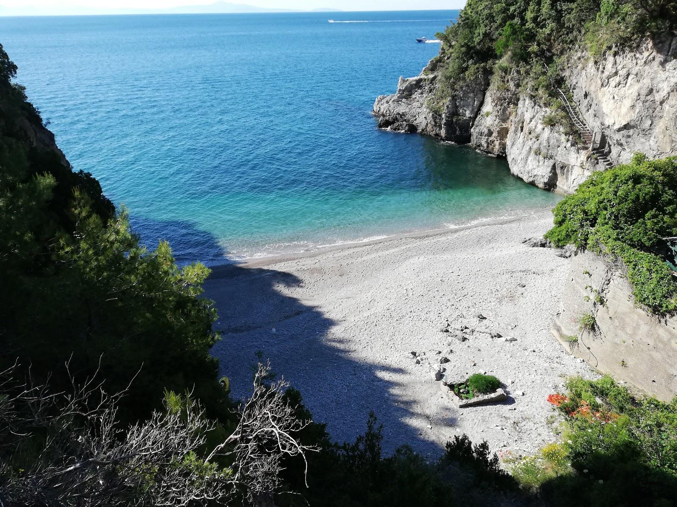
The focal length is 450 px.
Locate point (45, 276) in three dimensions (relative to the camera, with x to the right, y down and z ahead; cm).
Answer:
(-689, 54, 1057)

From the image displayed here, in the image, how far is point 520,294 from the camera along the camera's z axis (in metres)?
22.8

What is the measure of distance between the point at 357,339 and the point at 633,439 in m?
11.4

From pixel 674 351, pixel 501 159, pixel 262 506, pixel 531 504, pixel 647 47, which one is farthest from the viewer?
pixel 501 159

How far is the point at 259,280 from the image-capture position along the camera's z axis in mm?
26641

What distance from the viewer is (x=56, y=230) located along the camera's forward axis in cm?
1192

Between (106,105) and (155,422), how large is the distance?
6671 cm

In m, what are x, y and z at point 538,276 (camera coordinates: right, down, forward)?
(10.78, 1.24, 24.23)

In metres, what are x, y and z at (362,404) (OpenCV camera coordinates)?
(0.89, 5.53, 16.52)

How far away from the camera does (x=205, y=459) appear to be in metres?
8.16

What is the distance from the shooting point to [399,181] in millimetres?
41094

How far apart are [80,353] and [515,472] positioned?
11721 millimetres

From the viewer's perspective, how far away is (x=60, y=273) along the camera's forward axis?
1058 centimetres

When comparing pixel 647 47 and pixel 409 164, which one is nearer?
pixel 647 47

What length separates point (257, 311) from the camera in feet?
76.9

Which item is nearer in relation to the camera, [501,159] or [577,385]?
[577,385]

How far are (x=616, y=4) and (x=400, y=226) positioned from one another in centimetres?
2059

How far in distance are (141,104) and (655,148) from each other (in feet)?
210

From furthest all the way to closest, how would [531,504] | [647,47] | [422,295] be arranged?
1. [647,47]
2. [422,295]
3. [531,504]

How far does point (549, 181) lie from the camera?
36906mm

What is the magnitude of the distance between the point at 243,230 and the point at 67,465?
27.8 meters

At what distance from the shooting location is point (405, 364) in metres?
18.7

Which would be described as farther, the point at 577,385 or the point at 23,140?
the point at 23,140
